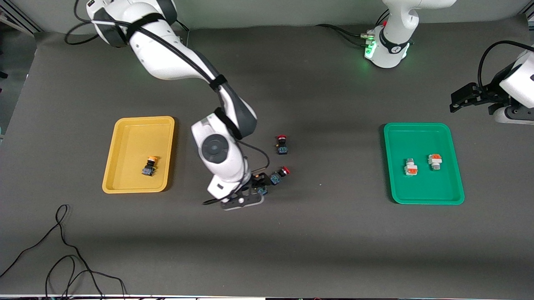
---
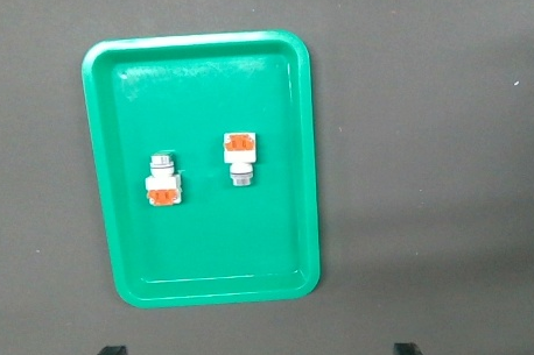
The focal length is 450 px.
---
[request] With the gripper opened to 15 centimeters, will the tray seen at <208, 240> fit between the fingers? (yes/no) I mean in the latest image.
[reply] No
